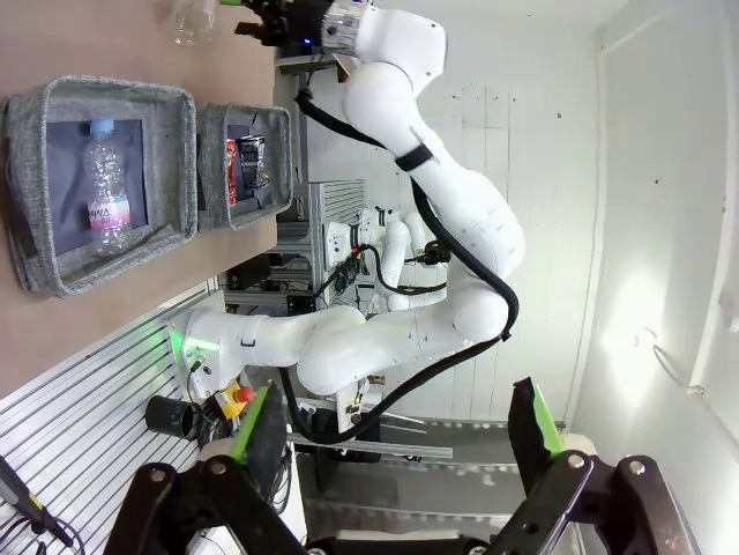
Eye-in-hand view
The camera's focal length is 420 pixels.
<question>how far the surface at <311, 32> from the surface at <80, 504>
Answer in feet. A rough figure will do.</question>
<answer>3ft</answer>
<question>For the surface at <311, 32> and the surface at <596, 189>, which is farther from the camera?</question>
<answer>The surface at <596, 189></answer>
<question>Measure the straight-line distance from the surface at <573, 372> to the surface at <624, 215>. Answer in feet. A rough figure will do.</question>
<answer>6ft</answer>
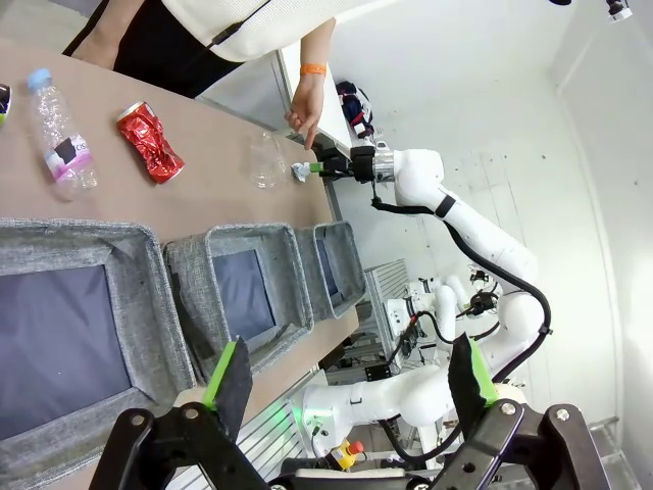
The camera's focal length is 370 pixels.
<question>how far the surface at <340, 195> from the surface at <393, 363>
Answer in feet. A rough figure will do.</question>
<answer>7ft</answer>
<question>For the surface at <353, 191> and the surface at <307, 195>, which is farther from the camera?</question>
<answer>The surface at <353, 191></answer>
<question>Measure the straight-line distance from the surface at <553, 239> to the surface at <353, 191>. Answer in feet. A rough figure will do.</question>
<answer>7ft</answer>
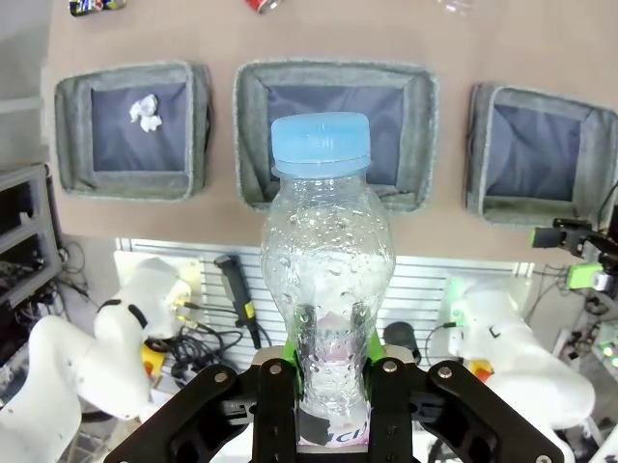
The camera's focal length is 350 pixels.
<question>how far the surface at <345, 126> from the surface at <54, 130>
Answer in feet. A rough figure will do.</question>
<answer>2ft</answer>
<question>For the surface at <484, 277> and the surface at <315, 370>, which is farther from the camera?</question>
<answer>The surface at <484, 277></answer>
<question>Measure the straight-line distance from the surface at <152, 15> to the surface at <323, 361>. Answer in feet. A rough figure will do.</question>
<answer>2ft</answer>
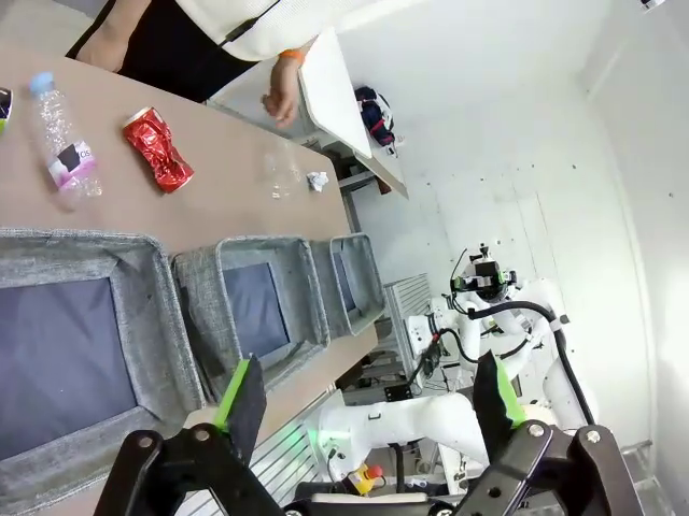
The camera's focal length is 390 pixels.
<question>how far the surface at <240, 33> from the surface at <329, 100>
Answer in feet. A rough figure will do.</question>
<answer>3ft</answer>
<question>For the surface at <240, 33> and the surface at <385, 243>, which is farther from the camera?</question>
<answer>The surface at <385, 243></answer>
<question>Measure the straight-line distance from the surface at <560, 175> to the surface at <515, 26>. Answer in feet. A rough figure will do.</question>
<answer>5ft</answer>
